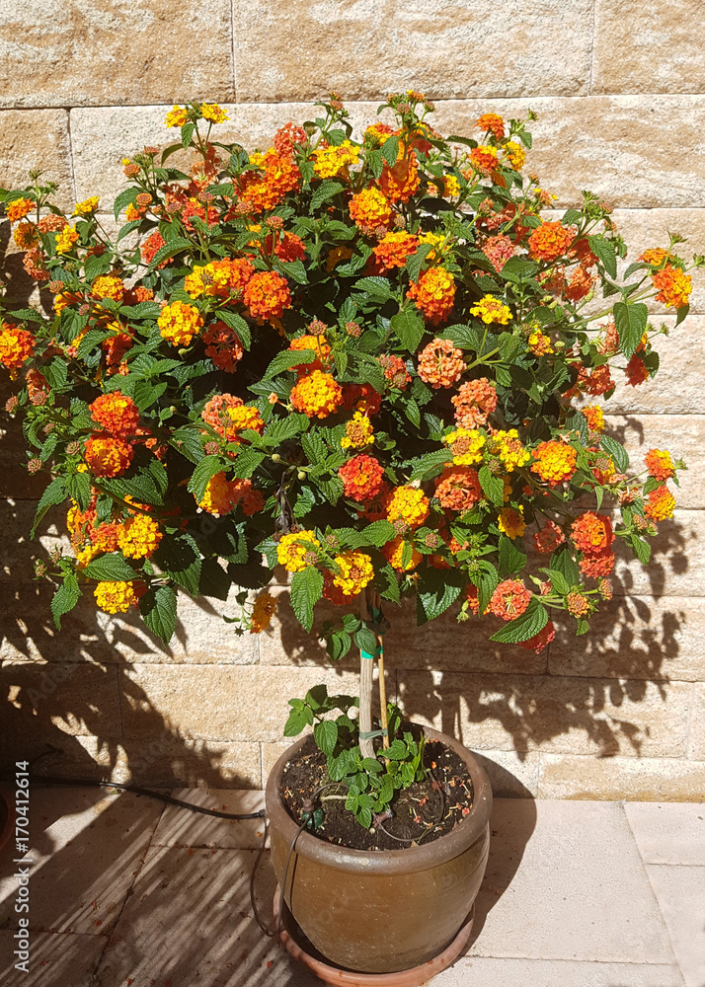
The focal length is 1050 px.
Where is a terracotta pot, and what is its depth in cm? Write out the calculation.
Pixel: (382, 882)
Opposite edges: (283, 892), (483, 871)
Size in the image = sqrt((483 - 283)^2 + (892 - 871)^2) = 201 px
True size ≈ 26.7 cm
Distance = focal length * true size / size in the image = 1050 * 26.7 / 201 = 139.5 cm
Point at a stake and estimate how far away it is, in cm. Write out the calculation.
Pixel: (365, 690)
Opposite edges: (363, 589), (367, 755)
Size in the image = sqrt((367 - 363)^2 + (755 - 589)^2) = 166 px
True size ≈ 23.5 cm
Distance = focal length * true size / size in the image = 1050 * 23.5 / 166 = 148.6 cm
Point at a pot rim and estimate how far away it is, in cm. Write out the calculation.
Pixel: (386, 857)
Opposite edges: (274, 827), (489, 817)
Size in the image = sqrt((489 - 274)^2 + (827 - 817)^2) = 215 px
True size ≈ 28.5 cm
Distance = focal length * true size / size in the image = 1050 * 28.5 / 215 = 139.2 cm
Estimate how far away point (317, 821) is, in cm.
144.1
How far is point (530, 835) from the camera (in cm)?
170.1
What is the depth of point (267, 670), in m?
1.759
